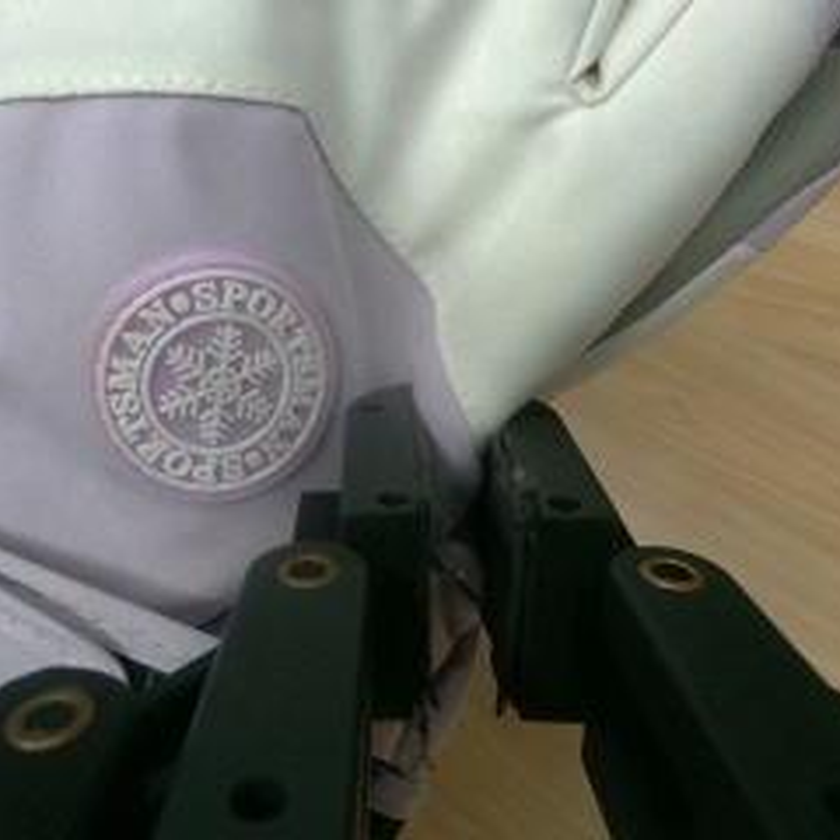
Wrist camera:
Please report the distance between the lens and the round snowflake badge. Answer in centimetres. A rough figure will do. 9 cm.
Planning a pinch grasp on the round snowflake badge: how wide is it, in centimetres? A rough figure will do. 3 cm, roughly.
